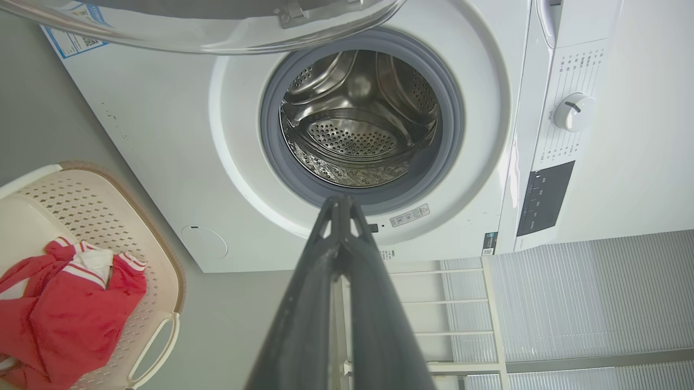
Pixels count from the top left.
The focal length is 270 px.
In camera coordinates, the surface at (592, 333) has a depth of 154.1 centimetres.
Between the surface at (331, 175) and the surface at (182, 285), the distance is 34.7 centimetres.
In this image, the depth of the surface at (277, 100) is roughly 44.6 centimetres.
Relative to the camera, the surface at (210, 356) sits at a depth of 72.5 centimetres.
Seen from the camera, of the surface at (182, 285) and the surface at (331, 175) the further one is the surface at (331, 175).
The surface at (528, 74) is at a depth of 37.9 centimetres.
